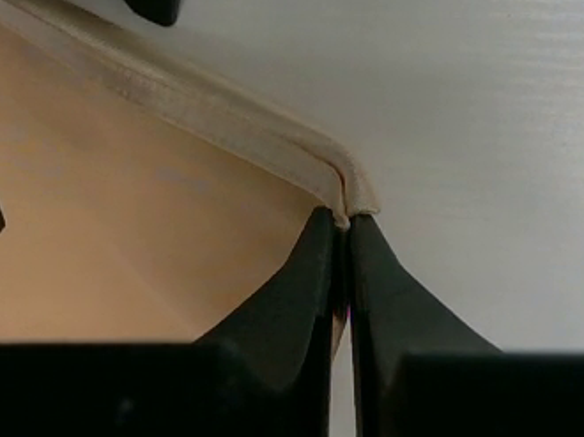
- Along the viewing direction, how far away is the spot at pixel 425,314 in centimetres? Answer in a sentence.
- It's roughly 9.2 cm from the lens.
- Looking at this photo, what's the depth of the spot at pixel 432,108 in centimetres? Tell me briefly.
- 18.1 cm from the camera.
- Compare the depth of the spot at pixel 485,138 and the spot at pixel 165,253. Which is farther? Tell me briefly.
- The spot at pixel 165,253, by depth.
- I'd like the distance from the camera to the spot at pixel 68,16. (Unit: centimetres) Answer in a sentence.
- It's 18.7 cm away.
